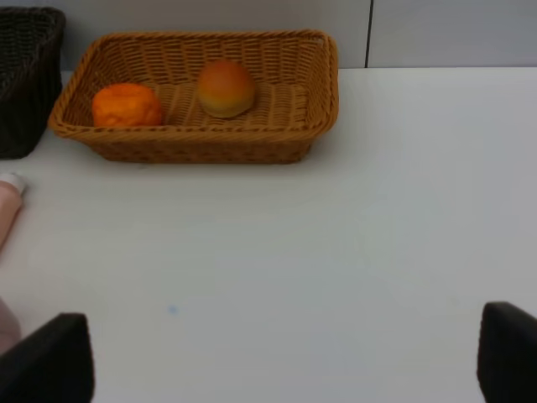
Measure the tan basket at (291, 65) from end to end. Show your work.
Physical size ≈ 28.9 cm
Endpoints: (60, 96), (337, 96)
Apparent size = 337 - 60 = 277 px
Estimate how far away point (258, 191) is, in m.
0.519
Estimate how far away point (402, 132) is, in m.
0.566
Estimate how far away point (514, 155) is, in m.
0.529
